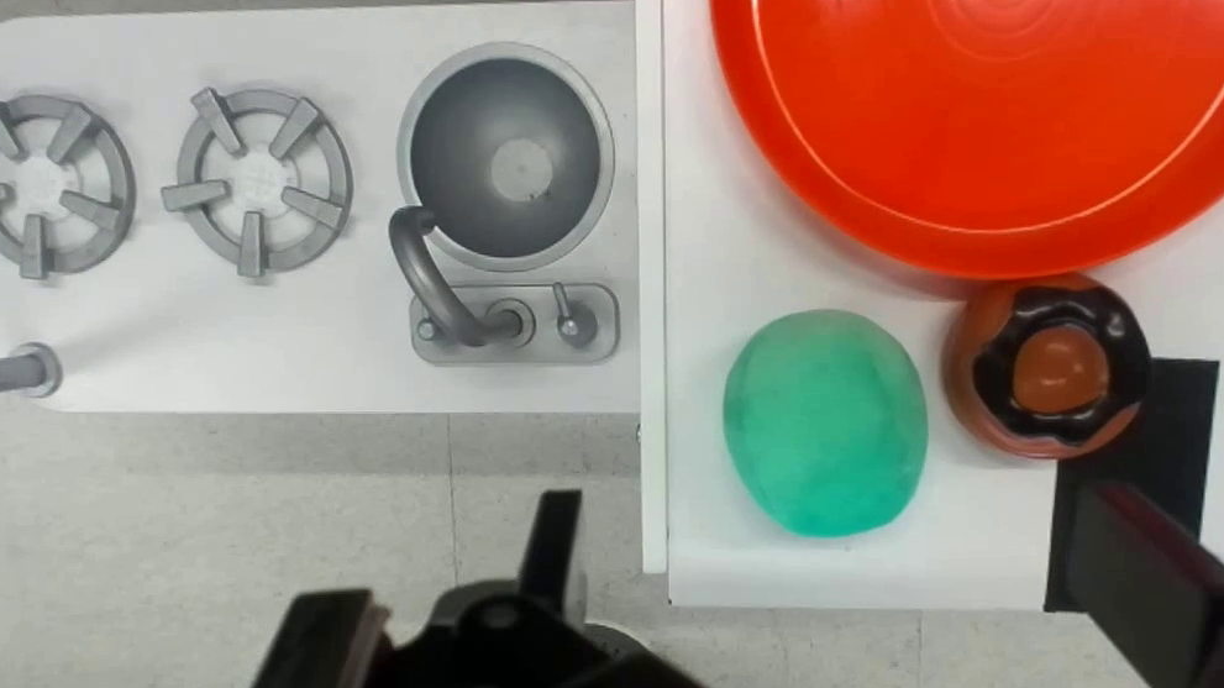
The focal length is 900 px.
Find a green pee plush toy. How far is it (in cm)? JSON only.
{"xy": [828, 420], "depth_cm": 25.6}
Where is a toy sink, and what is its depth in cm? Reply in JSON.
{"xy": [509, 153], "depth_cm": 70.0}
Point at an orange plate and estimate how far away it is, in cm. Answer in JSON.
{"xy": [1010, 129], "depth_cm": 28.6}
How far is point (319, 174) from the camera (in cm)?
66.9
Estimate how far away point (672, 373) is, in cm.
31.4
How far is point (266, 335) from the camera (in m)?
0.695
